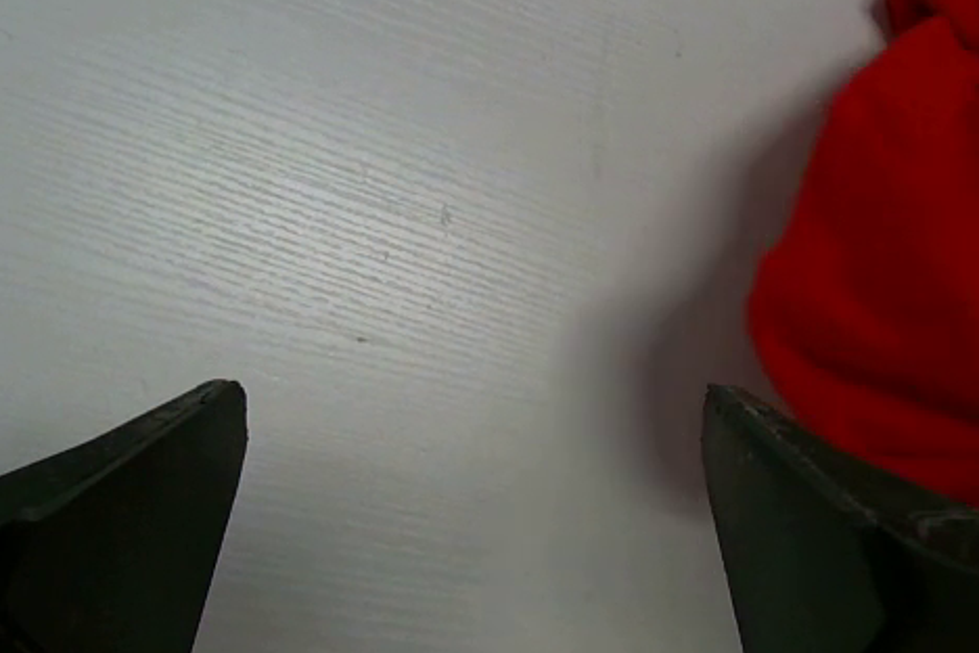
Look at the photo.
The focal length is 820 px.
The separation between the fingertips and the cloth at pixel (967, 321) measures 16.3 cm.
